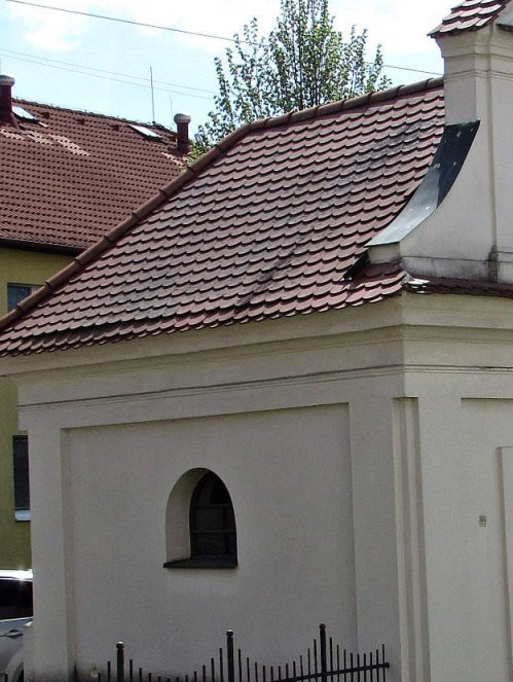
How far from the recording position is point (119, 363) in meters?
14.7

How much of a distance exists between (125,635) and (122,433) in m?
1.95

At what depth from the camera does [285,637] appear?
1306 cm

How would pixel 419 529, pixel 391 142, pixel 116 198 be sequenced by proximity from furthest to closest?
pixel 116 198 → pixel 391 142 → pixel 419 529

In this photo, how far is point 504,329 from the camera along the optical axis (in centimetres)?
1270

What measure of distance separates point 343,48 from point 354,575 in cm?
3037

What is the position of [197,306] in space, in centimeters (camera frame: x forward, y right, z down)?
(1399, -52, -31)

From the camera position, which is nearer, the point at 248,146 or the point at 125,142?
the point at 248,146

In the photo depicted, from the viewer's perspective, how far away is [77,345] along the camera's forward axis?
1492cm

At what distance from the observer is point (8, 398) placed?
29.2 m

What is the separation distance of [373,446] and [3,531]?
58.1 feet

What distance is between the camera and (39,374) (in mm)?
15745

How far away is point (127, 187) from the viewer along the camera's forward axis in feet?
111

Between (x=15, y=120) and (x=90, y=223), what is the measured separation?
14.5ft

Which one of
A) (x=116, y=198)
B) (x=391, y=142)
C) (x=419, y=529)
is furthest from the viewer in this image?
(x=116, y=198)

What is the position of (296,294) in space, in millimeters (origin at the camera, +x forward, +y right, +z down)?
(12770, 333, -377)

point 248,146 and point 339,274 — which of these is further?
point 248,146

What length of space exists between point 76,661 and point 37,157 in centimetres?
1945

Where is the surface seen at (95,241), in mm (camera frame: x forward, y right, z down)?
(31359, -3215, -1969)

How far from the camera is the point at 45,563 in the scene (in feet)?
51.2

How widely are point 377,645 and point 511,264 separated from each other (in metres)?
3.42

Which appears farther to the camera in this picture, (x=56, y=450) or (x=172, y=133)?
(x=172, y=133)

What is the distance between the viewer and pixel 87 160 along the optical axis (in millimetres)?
34227
